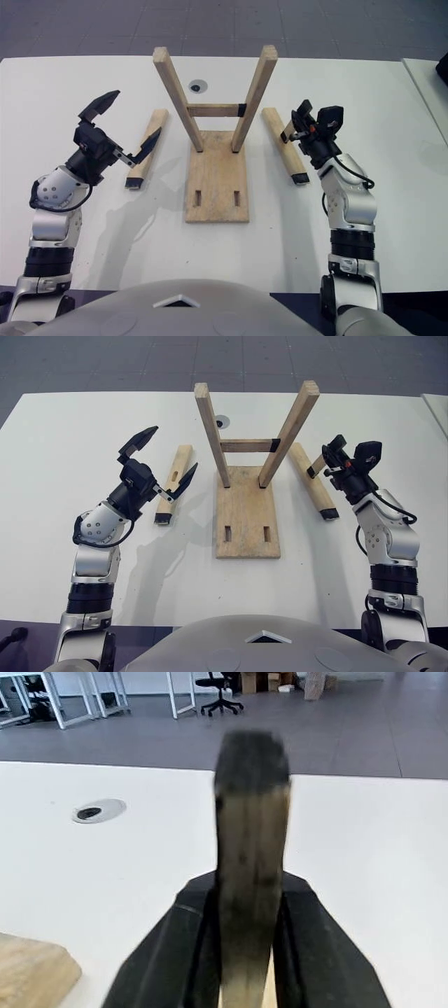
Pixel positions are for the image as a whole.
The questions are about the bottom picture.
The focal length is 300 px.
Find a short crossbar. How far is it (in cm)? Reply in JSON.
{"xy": [249, 901], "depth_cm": 6.6}
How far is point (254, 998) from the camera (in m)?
0.086
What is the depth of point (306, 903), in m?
0.073
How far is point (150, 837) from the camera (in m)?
0.289
